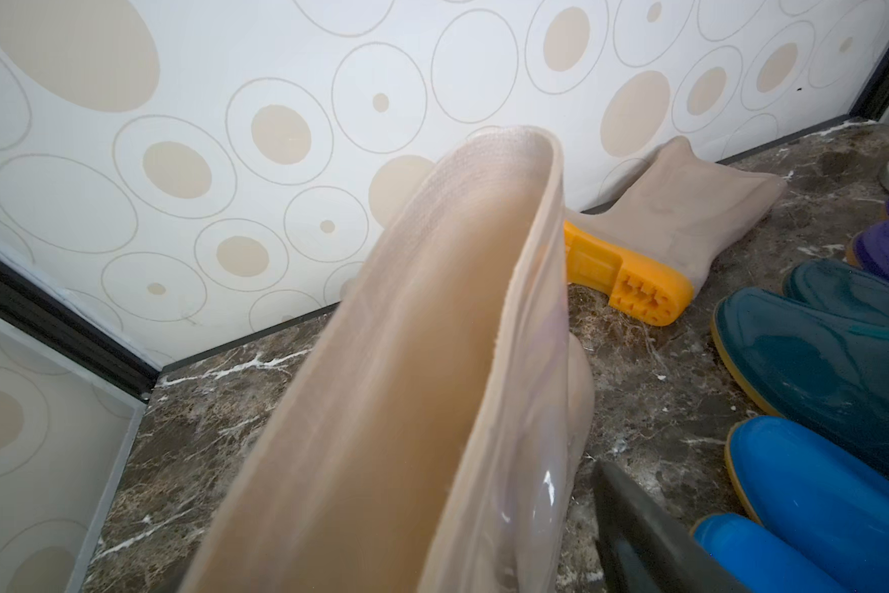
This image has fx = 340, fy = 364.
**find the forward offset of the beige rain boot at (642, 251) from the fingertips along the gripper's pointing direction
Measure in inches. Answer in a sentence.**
Ignoring sideways offset, the beige rain boot at (642, 251) is ahead of the fingertips along the gripper's pointing direction by 10.6 in.

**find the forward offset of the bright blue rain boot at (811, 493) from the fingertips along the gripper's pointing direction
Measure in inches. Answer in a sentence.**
Ignoring sideways offset, the bright blue rain boot at (811, 493) is ahead of the fingertips along the gripper's pointing direction by 3.0 in.

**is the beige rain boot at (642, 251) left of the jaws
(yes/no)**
No.

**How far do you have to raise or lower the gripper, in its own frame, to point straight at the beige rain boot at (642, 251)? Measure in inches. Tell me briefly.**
Move 1.5 in down.

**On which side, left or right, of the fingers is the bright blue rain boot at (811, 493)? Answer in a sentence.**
To grasp the bright blue rain boot at (811, 493), the jaws have to slide right.

